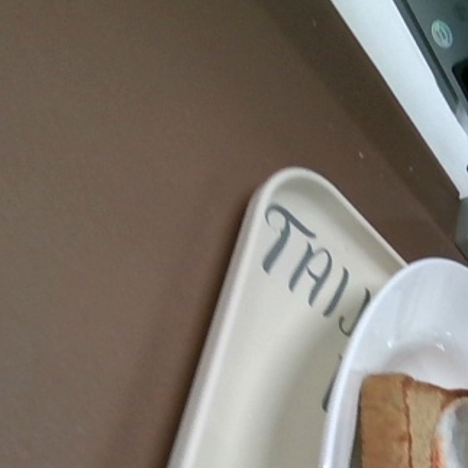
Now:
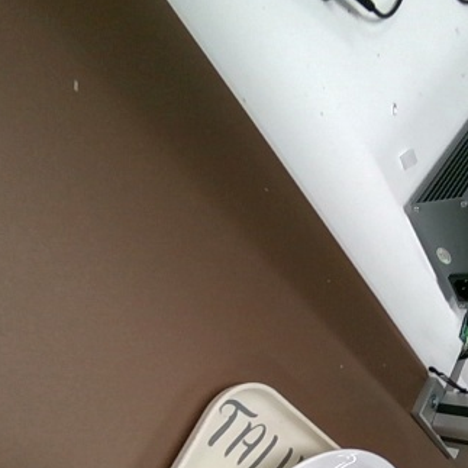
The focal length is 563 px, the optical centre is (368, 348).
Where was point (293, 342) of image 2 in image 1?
[290, 98]
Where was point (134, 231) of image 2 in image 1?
out of view
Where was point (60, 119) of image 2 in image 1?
out of view
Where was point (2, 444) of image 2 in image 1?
out of view
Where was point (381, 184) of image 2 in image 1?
out of view
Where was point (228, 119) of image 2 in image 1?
out of view
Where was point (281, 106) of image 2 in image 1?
out of view
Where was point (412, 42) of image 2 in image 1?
out of view
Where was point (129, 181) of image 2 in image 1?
out of view
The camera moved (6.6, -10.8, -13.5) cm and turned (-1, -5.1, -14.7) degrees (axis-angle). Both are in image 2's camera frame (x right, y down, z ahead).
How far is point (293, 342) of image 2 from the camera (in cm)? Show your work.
Same point in image 1: (290, 98)
Lens distortion: small
With the camera's turn undone = (290, 98) rotated by (1, 5.1, 14.7) degrees = (407, 82)
Disparity in y = 82 - 342 = -260 px
Pixels from centre = 82 - 348 = -266 px
Depth = (focal length * move down - pixels from centre * move ahead) / disparity = (563 * (-10.8) - (-266) * (-13.5)) / (-260) = (-6080.4 - 3591) / (-260) = -9671.4 / (-260) = 37.2 cm
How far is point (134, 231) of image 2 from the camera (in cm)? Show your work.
Same point in image 1: out of view, so can't triangulate
Depth ~ 28.1 cm
